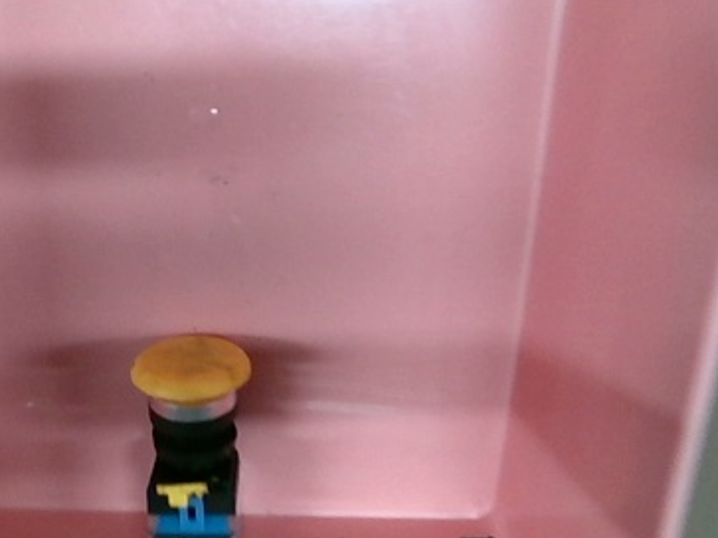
The spot at (643, 24) is at a depth of 20 centimetres.
As far as I can tell, the spot at (477, 511) is 29 centimetres from the camera.
Measured from the camera, the farther of the spot at (194, 366) and the spot at (319, 418) is the spot at (319, 418).
Measured from the camera, the spot at (438, 366) is 27 centimetres away.
The spot at (244, 499) lies at roughly 29 centimetres from the camera.
The spot at (230, 226) has a depth from the camera of 25 centimetres.
